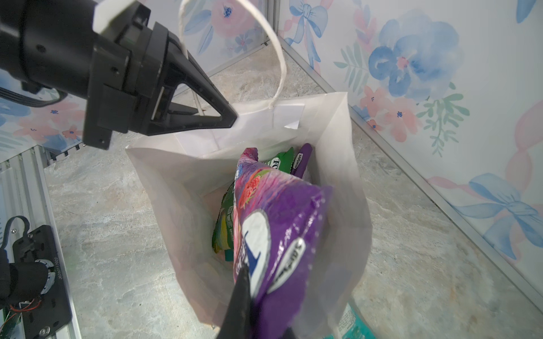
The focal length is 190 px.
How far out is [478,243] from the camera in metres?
0.386

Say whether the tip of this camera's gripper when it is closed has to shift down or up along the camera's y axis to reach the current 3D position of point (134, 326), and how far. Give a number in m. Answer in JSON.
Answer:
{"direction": "down", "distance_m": 0.217}

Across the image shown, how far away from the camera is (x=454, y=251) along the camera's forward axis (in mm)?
369

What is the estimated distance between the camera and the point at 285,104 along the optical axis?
0.186 m

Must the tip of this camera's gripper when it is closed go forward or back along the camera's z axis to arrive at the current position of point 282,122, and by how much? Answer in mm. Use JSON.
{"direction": "forward", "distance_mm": 113}

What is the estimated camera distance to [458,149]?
13.90 inches

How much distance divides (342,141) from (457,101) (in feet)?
1.003

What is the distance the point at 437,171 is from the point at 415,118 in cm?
12.1

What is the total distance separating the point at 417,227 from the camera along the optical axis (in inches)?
15.20

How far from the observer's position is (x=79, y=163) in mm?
469

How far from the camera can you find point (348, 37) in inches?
16.78

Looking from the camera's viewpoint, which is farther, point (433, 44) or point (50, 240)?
point (50, 240)

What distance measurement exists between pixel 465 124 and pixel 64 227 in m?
0.806

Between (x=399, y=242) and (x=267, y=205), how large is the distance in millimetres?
426

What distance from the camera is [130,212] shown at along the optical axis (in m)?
0.421

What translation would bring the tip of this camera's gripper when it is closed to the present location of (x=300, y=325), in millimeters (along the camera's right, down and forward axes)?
(35, 63, 53)

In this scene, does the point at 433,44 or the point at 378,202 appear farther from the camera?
the point at 378,202

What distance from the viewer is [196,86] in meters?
0.147

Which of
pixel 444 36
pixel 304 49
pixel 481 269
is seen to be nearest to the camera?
pixel 444 36

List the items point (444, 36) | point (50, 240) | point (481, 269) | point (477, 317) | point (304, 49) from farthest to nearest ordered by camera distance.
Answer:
point (304, 49) → point (50, 240) → point (481, 269) → point (477, 317) → point (444, 36)

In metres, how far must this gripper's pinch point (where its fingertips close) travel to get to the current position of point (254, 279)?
0.029

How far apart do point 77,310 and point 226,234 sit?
0.343 m

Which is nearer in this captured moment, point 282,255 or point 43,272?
point 282,255

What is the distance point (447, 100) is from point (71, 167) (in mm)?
806

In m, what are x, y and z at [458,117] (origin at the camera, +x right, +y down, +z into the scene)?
(0.350, -0.085, 0.330)

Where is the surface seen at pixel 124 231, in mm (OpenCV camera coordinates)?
(-283, 122, 407)

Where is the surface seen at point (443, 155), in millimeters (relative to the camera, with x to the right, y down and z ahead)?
(374, -27, 380)
